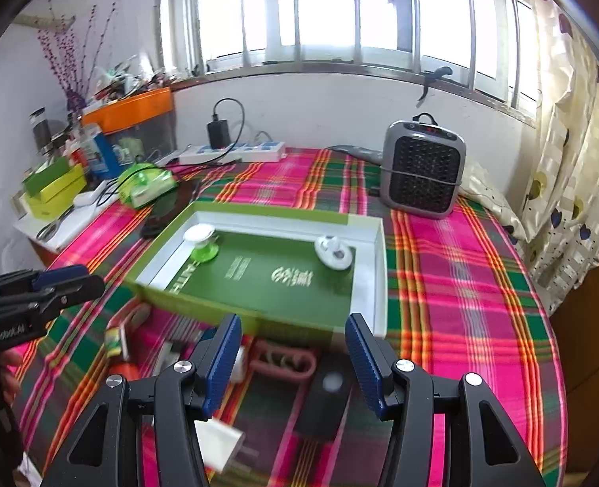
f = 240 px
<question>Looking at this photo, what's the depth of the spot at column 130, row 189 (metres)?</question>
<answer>about 0.352 metres</answer>
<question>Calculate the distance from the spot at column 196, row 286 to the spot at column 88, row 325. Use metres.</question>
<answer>about 0.145 metres</answer>
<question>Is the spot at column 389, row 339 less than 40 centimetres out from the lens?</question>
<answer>yes</answer>
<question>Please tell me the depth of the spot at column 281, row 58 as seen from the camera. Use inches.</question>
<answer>about 19.6 inches</answer>
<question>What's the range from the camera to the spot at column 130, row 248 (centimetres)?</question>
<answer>about 28.5 centimetres</answer>
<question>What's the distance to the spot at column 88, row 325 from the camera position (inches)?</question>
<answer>about 7.2 inches</answer>
